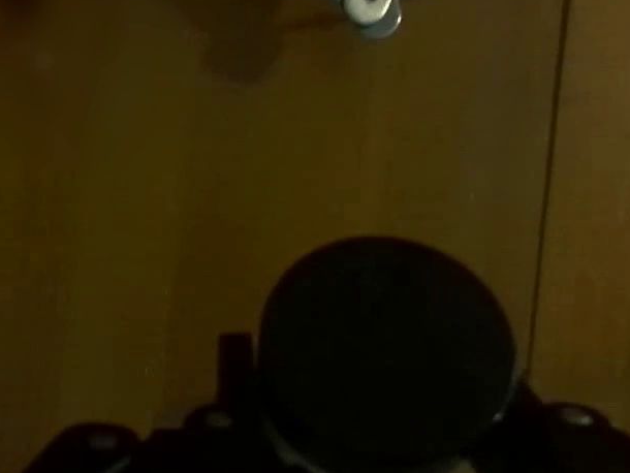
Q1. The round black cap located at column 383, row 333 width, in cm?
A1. approximately 4.6 cm

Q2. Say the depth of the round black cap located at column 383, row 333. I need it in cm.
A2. approximately 13.2 cm

